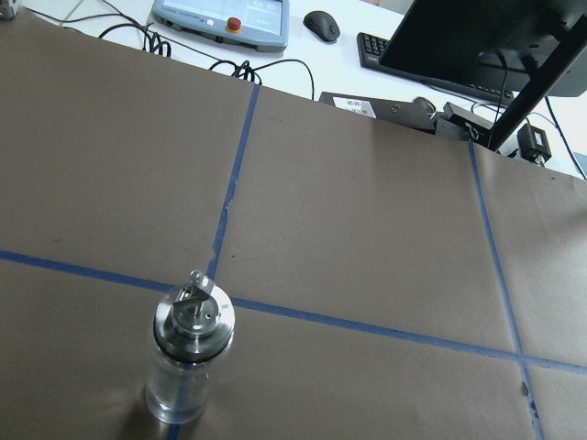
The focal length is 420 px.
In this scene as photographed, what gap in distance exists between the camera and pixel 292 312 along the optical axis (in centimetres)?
48.3

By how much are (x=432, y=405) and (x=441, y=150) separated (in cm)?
44.6

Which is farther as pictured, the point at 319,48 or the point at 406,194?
the point at 319,48

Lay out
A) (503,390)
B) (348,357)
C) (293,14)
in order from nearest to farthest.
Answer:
(348,357), (503,390), (293,14)

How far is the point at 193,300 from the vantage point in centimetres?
27.9

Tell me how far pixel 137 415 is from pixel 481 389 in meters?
0.378

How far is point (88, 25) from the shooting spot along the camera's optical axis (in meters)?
0.836

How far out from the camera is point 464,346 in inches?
20.59

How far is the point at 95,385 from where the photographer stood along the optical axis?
38.3 cm

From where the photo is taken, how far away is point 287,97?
71.4 cm

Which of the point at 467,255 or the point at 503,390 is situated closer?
the point at 503,390

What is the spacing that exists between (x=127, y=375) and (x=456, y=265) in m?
0.443

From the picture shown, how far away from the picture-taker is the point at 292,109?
2.291 ft

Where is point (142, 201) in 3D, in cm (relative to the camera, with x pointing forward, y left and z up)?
(51.2, 18.4, 2.1)

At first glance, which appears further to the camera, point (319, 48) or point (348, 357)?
point (319, 48)

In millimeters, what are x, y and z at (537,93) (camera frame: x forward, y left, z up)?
(796, -456, 236)

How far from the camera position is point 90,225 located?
18.68 inches

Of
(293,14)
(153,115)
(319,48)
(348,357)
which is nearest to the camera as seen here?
(348,357)

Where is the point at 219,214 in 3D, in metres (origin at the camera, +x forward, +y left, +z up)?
(0.534, 0.094, 0.006)

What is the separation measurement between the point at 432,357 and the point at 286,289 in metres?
0.190

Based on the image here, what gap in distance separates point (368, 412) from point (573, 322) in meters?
0.363

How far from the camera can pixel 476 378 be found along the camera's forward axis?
50.2 cm
